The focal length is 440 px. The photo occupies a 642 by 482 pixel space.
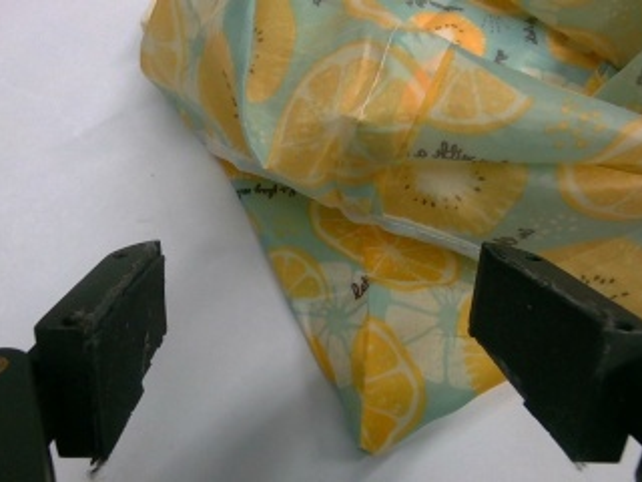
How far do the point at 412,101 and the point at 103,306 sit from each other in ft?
0.271

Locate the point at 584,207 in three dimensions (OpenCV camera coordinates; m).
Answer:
(0.070, -0.009, 0.122)

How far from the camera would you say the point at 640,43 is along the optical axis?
22.4 cm

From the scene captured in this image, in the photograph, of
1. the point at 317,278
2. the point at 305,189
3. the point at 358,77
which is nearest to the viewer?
the point at 358,77

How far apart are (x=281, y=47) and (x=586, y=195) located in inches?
3.72

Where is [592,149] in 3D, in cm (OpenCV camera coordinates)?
(6.6, -2.2, 11.2)

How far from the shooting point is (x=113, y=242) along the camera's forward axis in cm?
16.4

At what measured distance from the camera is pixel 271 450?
13.6cm

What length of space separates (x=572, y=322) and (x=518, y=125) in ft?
0.176

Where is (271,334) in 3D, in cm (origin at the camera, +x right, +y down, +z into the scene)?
(-1.8, 3.3, 15.3)

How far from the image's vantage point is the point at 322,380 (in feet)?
0.484

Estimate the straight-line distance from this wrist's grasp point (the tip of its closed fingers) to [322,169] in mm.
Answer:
28

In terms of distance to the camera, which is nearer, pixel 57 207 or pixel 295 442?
pixel 295 442

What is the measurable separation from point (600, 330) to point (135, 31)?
0.245 metres

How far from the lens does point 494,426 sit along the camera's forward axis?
0.147 meters

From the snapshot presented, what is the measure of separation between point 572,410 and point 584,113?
0.231 ft

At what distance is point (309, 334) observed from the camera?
151 millimetres

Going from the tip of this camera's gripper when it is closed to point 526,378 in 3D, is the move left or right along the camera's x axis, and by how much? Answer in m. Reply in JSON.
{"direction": "right", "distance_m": 0.039}

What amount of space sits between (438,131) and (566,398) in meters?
0.064

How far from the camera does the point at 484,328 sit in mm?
96

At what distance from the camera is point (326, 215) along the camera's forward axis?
173 mm

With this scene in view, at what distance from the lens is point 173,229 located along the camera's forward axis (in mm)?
170

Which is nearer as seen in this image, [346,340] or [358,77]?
[358,77]

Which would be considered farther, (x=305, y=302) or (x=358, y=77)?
(x=305, y=302)

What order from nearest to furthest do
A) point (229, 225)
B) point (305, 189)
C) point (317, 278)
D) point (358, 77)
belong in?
point (358, 77)
point (305, 189)
point (317, 278)
point (229, 225)

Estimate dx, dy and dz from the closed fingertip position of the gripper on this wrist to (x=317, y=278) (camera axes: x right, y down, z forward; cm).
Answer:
(0.0, 0.5, 3.9)

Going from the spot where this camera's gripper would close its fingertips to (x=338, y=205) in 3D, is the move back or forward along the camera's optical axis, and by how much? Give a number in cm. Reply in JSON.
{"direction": "forward", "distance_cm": 2.8}
